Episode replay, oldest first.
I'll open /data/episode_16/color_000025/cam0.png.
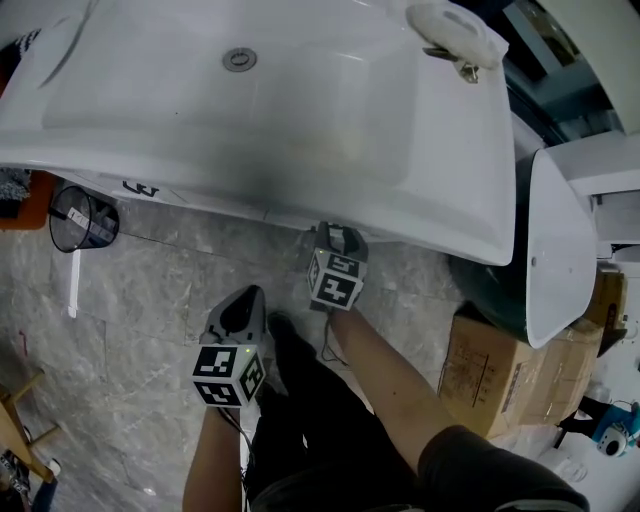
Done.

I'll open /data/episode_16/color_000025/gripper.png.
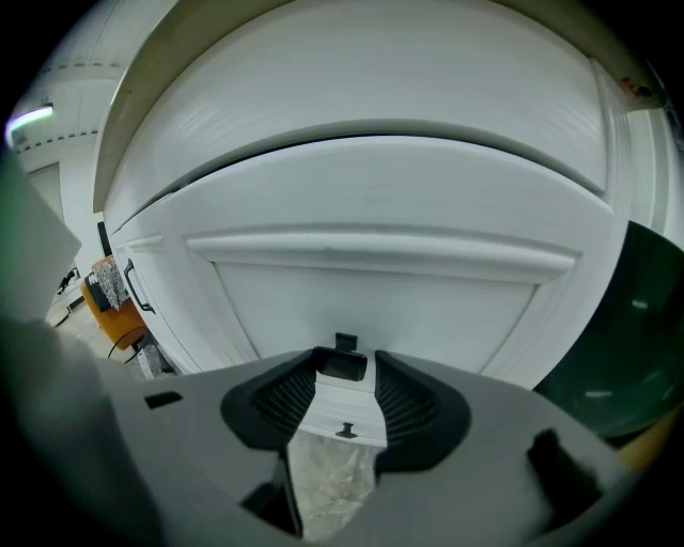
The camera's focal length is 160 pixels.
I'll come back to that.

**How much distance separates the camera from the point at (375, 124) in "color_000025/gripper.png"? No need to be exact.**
49 mm

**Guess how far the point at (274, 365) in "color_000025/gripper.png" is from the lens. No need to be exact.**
63 mm

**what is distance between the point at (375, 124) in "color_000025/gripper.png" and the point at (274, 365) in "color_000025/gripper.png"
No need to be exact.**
109 mm

